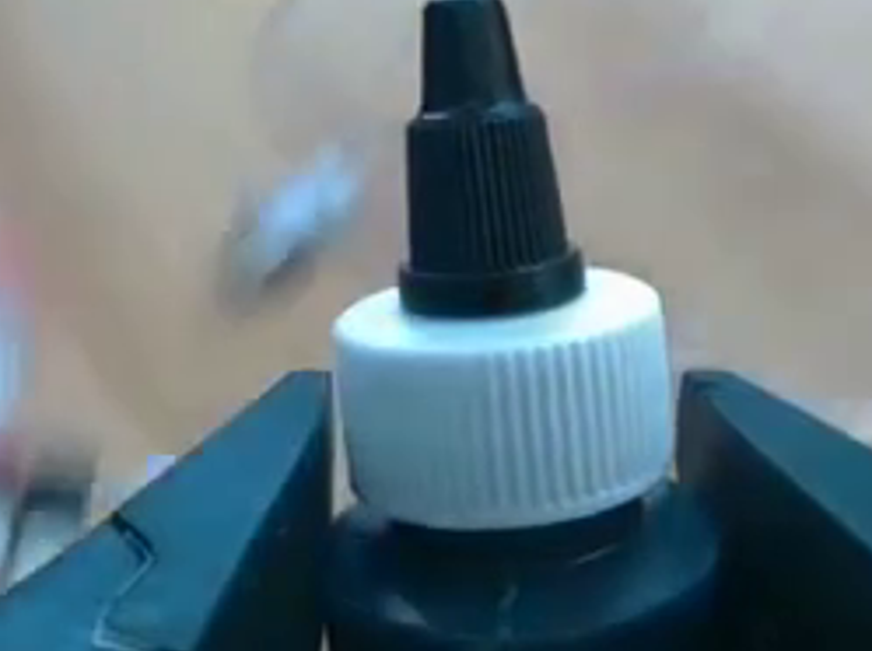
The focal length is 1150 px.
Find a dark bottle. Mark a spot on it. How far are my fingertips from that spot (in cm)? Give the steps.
Where the fingertips would meet: at (534, 438), depth ≈ 10.9 cm
Dark bottle: at (523, 540), depth ≈ 8.8 cm
Forward = object depth − fingertip depth = 8.8 − 10.9 = -2.1 cm
Right of the fingertips ≈ -0.3 cm
Down from the fingertips ≈ 0.4 cm
Straight-line distance = √(forward² + right² + down²) = √((-2.1)² + (-0.3)² + 0.4²) = 2.2 cm
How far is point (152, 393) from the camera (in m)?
0.334
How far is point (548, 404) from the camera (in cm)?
8.6
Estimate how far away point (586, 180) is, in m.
0.363
